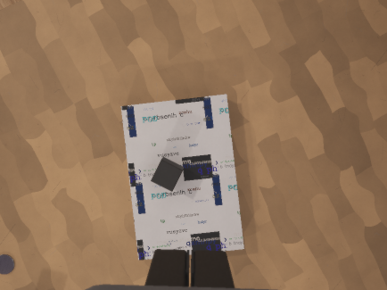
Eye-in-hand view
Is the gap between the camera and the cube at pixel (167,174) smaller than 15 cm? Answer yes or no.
no
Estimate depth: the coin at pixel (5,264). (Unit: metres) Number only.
0.416
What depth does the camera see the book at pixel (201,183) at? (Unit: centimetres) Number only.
38.9
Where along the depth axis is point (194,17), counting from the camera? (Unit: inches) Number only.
15.6
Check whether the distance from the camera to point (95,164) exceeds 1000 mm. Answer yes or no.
no
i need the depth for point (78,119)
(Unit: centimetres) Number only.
40.4
